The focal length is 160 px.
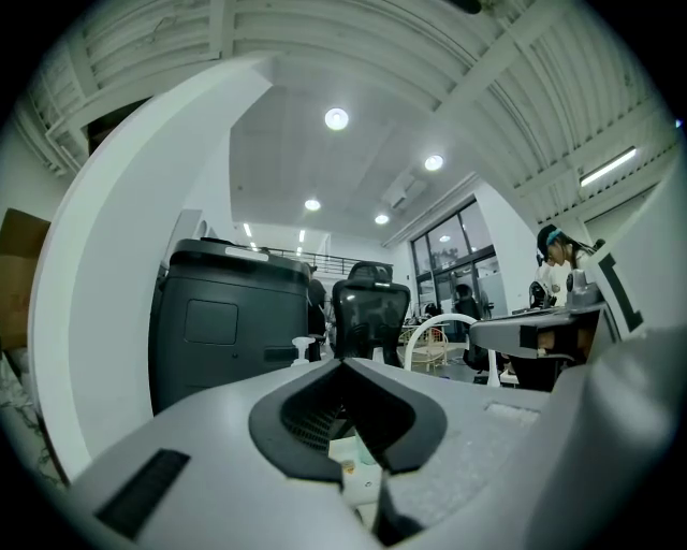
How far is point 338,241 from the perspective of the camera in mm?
6743

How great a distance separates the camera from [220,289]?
43.2 cm

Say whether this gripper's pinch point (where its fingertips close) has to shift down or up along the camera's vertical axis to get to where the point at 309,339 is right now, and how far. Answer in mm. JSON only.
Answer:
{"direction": "down", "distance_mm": 65}

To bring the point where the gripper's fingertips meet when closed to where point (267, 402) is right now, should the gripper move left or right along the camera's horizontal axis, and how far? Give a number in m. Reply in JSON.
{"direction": "left", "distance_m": 0.038}

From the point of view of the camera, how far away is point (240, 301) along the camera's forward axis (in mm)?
459

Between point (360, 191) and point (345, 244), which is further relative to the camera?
point (345, 244)

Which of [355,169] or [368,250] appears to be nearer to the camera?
[355,169]

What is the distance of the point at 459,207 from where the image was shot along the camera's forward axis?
15.073 feet

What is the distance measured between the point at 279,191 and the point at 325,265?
10.282 ft

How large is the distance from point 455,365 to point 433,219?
492.9 centimetres

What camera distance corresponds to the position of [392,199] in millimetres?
5154

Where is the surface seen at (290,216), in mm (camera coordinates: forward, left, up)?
(5751, 1982, 2252)

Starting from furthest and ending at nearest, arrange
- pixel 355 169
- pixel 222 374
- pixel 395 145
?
1. pixel 355 169
2. pixel 395 145
3. pixel 222 374

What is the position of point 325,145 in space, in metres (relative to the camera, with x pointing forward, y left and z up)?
(3.556, 0.450, 3.412)

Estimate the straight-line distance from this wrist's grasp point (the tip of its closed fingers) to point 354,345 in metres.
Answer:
0.856

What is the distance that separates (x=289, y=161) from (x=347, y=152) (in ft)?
5.397

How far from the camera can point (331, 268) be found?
630.3 centimetres

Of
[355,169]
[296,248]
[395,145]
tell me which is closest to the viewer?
[395,145]

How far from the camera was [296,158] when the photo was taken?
3.843 m

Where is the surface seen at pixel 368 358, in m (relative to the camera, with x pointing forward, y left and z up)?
(0.849, -0.144, -0.461)

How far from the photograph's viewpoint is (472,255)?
167.23 inches

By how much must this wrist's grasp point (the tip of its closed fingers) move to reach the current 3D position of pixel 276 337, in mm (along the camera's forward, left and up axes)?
(388, 229, -152)

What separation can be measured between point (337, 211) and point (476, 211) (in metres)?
4.756

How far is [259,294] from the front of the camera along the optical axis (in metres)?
0.501

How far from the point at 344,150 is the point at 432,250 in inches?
183.61

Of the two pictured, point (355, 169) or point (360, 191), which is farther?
point (360, 191)

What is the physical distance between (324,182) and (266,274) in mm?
5007
